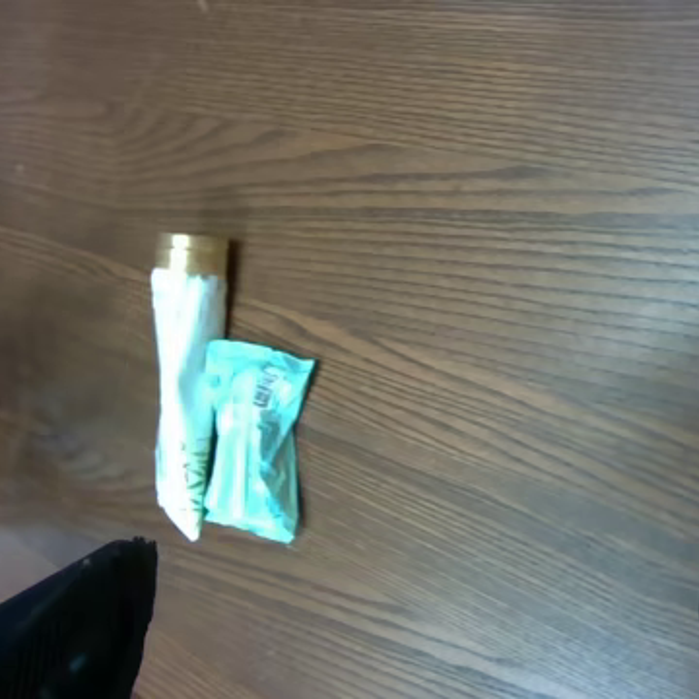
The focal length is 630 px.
Please estimate the fingertips' distance from the tube near <183, 397>. 369 millimeters.
